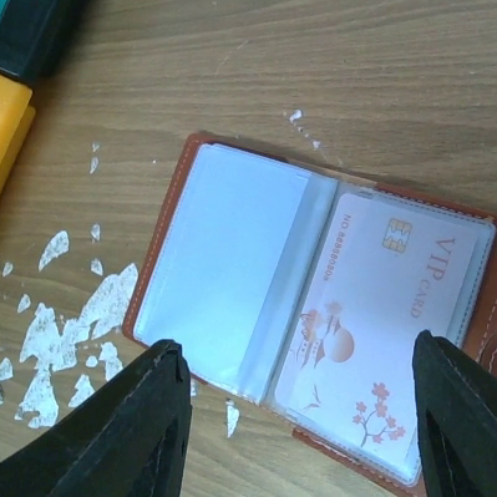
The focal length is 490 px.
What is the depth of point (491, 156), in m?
0.18
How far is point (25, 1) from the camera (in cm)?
26.2
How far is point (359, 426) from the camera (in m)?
0.17
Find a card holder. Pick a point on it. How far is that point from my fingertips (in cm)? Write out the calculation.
Where the fingertips would meet: at (302, 367), depth ≈ 9.6 cm
Card holder: at (295, 278), depth ≈ 19.5 cm
Forward = object depth - fingertip depth = 19.5 - 9.6 = 9.9 cm
Right of the fingertips ≈ -0.2 cm
Down from the fingertips ≈ -0.2 cm
Distance = sqrt(forward^2 + right^2 + down^2) = sqrt(9.9^2 + (-0.2)^2 + (-0.2)^2) = 9.9 cm
